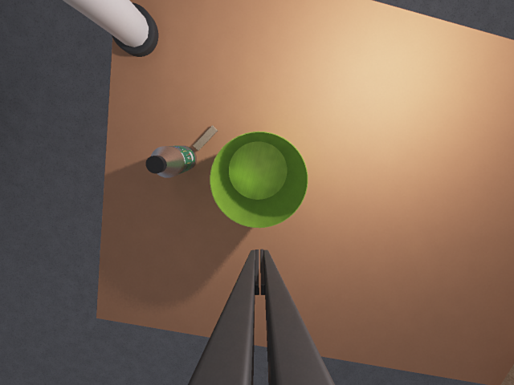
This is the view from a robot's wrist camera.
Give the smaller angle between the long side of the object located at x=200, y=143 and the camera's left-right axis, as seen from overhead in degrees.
44°.
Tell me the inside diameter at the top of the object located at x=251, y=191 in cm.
16.9 cm.
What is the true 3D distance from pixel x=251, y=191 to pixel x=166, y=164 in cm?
21.5 cm.
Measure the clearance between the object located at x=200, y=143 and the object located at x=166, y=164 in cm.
0.9 cm.
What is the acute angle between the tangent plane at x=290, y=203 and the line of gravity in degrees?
4°.
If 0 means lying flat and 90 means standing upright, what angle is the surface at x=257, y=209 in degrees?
83°.
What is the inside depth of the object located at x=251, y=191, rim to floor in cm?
14.0 cm.
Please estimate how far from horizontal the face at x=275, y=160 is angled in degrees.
0°.
